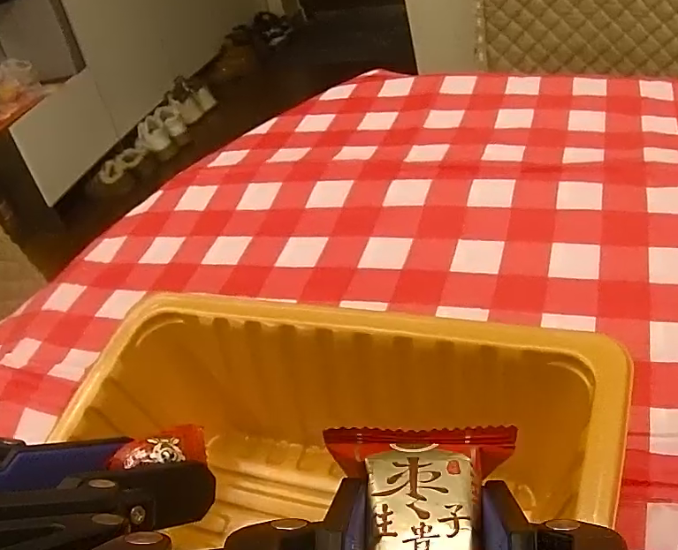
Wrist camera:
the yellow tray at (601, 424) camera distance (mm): 197
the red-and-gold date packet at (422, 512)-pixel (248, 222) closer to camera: red-and-gold date packet at (422, 512)
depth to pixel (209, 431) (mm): 311
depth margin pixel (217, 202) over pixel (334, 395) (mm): 213
